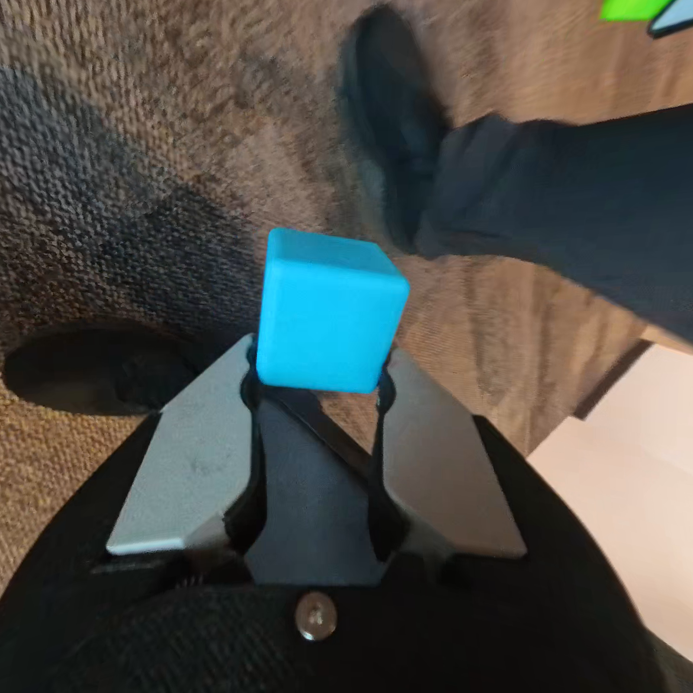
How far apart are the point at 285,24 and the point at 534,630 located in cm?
50.6

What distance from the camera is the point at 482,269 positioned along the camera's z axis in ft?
2.618

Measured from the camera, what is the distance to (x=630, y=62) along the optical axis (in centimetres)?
82.6

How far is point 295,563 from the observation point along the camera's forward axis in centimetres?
17.4

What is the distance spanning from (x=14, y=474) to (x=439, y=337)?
29.37 inches

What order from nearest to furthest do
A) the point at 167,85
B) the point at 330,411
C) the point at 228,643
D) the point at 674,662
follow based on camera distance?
1. the point at 228,643
2. the point at 674,662
3. the point at 167,85
4. the point at 330,411

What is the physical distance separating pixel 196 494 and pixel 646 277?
32.7 centimetres

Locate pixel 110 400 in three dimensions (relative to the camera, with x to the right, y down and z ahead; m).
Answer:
(-0.272, 0.065, 0.373)

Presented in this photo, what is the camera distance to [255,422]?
0.284 ft

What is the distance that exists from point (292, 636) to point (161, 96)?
435mm

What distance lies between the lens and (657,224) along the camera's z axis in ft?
0.848

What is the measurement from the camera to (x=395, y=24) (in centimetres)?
43.1

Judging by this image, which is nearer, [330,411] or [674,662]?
[674,662]

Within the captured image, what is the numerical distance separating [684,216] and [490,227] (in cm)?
18.4

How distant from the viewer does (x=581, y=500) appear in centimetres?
145.5

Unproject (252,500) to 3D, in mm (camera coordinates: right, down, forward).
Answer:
(-20, 32, 68)

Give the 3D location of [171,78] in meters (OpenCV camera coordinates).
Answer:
(-0.167, -0.248, 0.337)

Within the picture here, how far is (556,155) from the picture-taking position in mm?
336

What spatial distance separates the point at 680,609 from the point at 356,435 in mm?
1293

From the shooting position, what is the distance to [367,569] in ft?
0.536

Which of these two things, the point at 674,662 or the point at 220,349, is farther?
the point at 220,349

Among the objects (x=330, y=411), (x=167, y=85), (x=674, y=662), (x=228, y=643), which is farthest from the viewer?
(x=330, y=411)

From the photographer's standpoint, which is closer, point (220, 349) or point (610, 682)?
point (610, 682)
